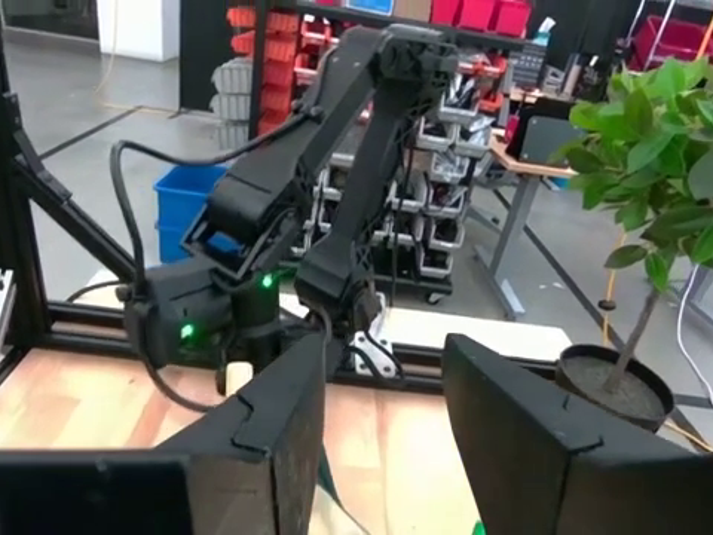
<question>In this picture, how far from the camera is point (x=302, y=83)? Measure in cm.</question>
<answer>around 227.4 cm</answer>
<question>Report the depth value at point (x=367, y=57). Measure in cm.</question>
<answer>around 42.6 cm</answer>
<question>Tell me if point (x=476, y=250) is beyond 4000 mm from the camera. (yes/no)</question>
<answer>no</answer>
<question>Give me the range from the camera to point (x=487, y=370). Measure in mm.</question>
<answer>around 85 mm</answer>
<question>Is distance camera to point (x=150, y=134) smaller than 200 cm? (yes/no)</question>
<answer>no</answer>
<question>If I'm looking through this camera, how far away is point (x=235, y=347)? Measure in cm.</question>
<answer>around 41.4 cm</answer>
